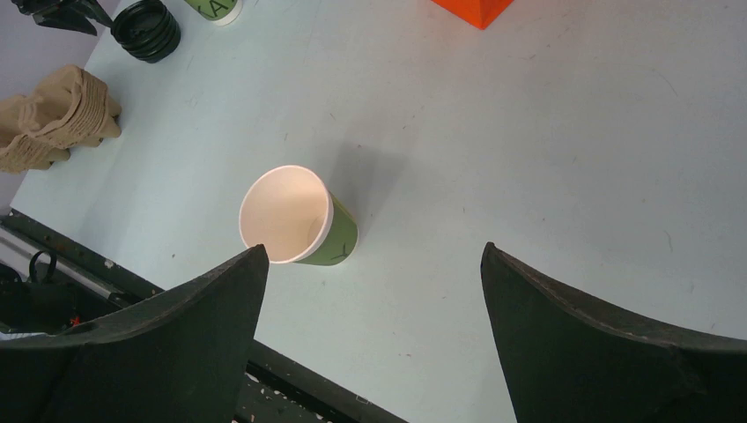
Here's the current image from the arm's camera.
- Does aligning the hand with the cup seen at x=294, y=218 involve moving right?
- Nope.
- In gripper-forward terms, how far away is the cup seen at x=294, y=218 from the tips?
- About 16.8cm.
